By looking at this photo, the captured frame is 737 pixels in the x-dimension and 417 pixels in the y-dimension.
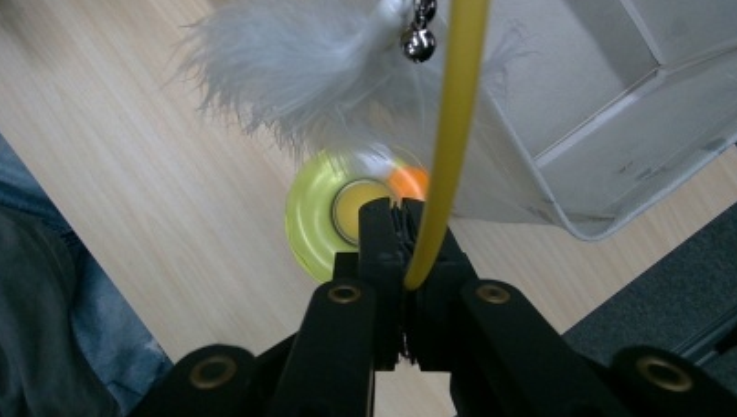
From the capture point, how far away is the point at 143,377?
17.09 inches

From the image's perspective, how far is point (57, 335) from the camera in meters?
0.38

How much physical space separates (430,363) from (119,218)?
1.258ft

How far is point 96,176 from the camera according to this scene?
1.219 ft

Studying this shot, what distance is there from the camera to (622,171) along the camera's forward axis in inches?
10.35

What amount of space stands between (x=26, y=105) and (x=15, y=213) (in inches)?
4.23

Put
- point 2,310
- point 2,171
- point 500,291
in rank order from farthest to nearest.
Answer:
point 2,171 → point 2,310 → point 500,291

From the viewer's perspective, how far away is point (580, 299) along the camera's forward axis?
41.1 centimetres

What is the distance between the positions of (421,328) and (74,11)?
18.14 inches

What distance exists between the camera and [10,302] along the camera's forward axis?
351 millimetres

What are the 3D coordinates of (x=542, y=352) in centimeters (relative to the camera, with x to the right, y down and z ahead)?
(2.6, 2.2, 6.0)

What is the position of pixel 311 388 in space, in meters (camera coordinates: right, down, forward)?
(-0.008, 0.024, 0.054)

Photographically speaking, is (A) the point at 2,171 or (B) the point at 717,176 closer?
(A) the point at 2,171

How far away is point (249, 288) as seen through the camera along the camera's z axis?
0.39 metres

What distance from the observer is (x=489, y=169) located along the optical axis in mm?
244

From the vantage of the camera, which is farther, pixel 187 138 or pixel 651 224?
pixel 651 224

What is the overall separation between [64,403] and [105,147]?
0.837 ft

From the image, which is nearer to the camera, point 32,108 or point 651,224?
point 32,108

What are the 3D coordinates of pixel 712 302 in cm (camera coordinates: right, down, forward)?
(95.1, 26.1, 111.2)

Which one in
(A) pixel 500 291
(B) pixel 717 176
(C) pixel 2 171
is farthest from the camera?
(B) pixel 717 176

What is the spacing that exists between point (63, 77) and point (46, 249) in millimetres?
166

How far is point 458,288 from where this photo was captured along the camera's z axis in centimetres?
8.3

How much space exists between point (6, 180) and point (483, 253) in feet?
1.60
